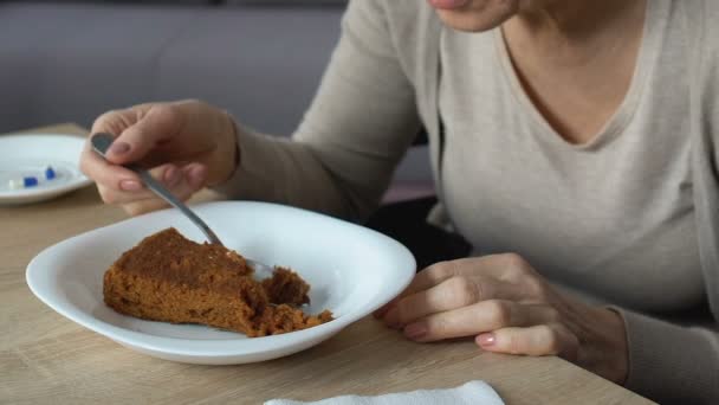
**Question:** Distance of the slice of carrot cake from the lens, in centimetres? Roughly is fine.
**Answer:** 79

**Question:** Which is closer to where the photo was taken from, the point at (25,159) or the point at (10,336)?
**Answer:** point at (10,336)

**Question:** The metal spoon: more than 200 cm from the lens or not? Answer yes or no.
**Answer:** no

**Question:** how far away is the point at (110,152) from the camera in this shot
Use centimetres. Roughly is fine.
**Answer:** 94

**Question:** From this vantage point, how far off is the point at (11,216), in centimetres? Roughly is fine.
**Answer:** 99

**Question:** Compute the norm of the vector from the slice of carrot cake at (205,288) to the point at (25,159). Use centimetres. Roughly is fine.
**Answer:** 38

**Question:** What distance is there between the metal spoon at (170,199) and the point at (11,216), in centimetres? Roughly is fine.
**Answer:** 14

